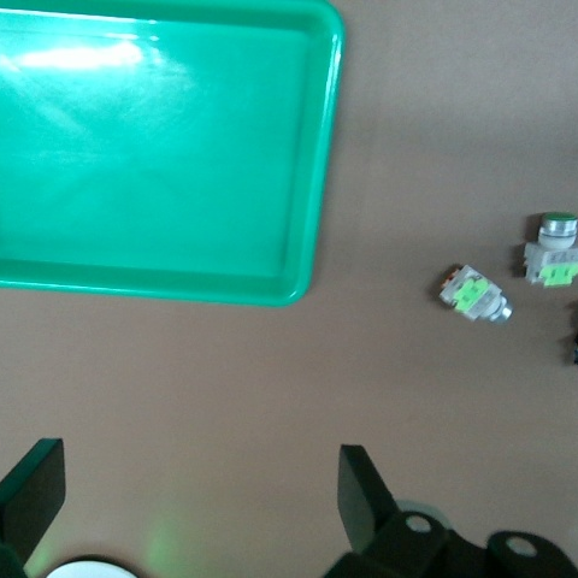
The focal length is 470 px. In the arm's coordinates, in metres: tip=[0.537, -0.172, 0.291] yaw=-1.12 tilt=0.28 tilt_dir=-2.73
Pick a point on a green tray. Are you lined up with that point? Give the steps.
Green tray: at (124, 147)
Where the gripper would land: (222, 245)
Offset right in the picture ≈ -0.083 m
Offset up in the picture ≈ 0.092 m
Picture right, in the arm's axes = (cos(yaw), sin(yaw)) = (cos(-1.12), sin(-1.12)) = (0.436, -0.900)
Picture up, in the arm's axes = (-sin(yaw), cos(yaw)) = (0.900, 0.436)
Move = offset right × picture right + offset up × picture up = -0.083 × (0.436, -0.900) + 0.092 × (0.900, 0.436) = (0.047, 0.115) m
Target = tip + move = (0.537, -0.172) + (0.047, 0.115) = (0.584, -0.057) m
Distance to move = √(0.047² + 0.115²) = 0.124 m
Lined up (within 0.02 m)? 0.124 ≥ 0.02, so no
